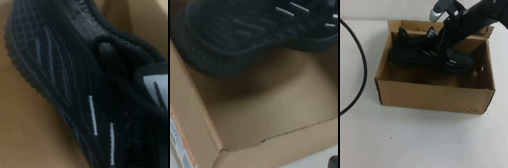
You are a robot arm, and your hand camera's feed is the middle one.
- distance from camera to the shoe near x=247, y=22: 0.39 metres
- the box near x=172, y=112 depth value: 0.38 metres
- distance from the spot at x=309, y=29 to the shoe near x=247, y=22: 0.08 metres
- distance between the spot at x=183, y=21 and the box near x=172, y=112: 0.09 metres
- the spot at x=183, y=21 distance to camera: 0.39 metres
